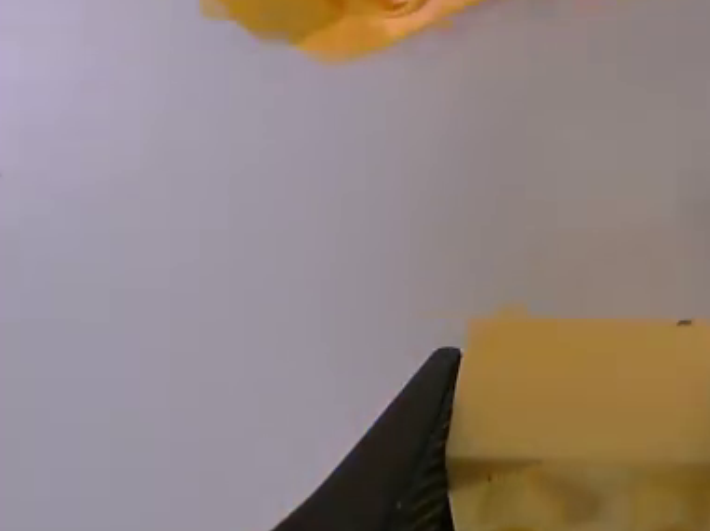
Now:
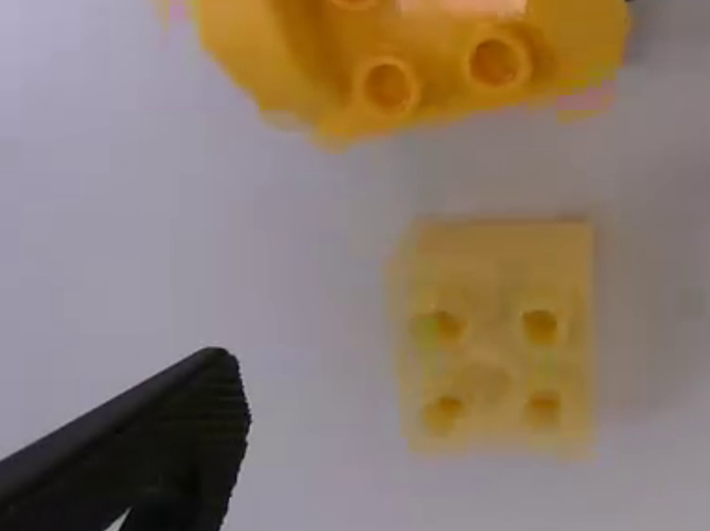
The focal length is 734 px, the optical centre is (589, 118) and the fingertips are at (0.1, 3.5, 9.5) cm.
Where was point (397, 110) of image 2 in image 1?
[405, 10]
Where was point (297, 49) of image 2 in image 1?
out of view
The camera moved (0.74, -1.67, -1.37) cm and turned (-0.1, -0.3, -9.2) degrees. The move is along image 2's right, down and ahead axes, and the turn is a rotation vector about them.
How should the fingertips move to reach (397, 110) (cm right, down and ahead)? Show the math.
In image 1: (405, 10)
Lens distortion: small
Without the rotation = (405, 10) rotated by (0.1, 0.3, 9.2) degrees = (429, -19)
Disparity in y = -19 - 110 = -129 px
Pixels from centre = -19 - 118 = -137 px
Depth = (focal length · move down - pixels from centre · move ahead) / disparity = (734 · (-1.67) - (-137) · (-1.37)) / (-129) = (-1225.78 - 187.69) / (-129) = -1413.47 / (-129) = 11.0 cm
Right of the camera = (x - centre x) · depth / focal length = (397 - 589) · 11.0 / 734 = -2.9 cm
Down from the camera = (y - centre y) · depth / focal length = (110 - 118) · 11.0 / 734 = -0.1 cm
From the fingertips = (right, down, depth) - fingertips = (-2.9, -0.1, 11.0) - (0.1, 3.5, 9.5) = (-3.0, -3.6, 1.5) cm
Between the fingers? no
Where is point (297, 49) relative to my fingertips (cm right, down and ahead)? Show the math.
In image 1: out of view, so can't triangulate
Depth by eye ≈ 9.8 cm
Right of the camera = (x - centre x) · depth / focal length = (297 - 589) · 9.8 / 734 = -3.9 cm
Down from the camera = (y - centre y) · depth / focal length = (49 - 118) · 9.8 / 734 = -0.9 cm
From the fingertips = (right, down, depth) - fingertips = (-3.9, -0.9, 9.8) - (0.1, 3.5, 9.5) = (-4.0, -4.4, 0.3) cm
Between the fingers? no
